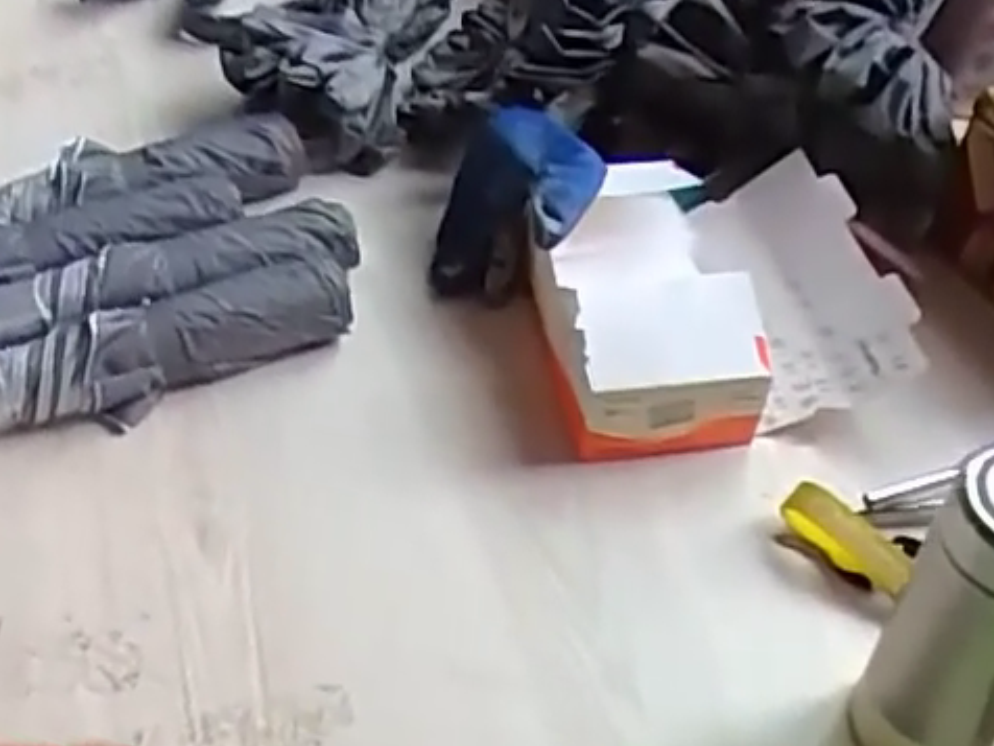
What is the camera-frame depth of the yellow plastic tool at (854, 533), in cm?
67.6
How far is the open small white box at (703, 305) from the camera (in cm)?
80.6
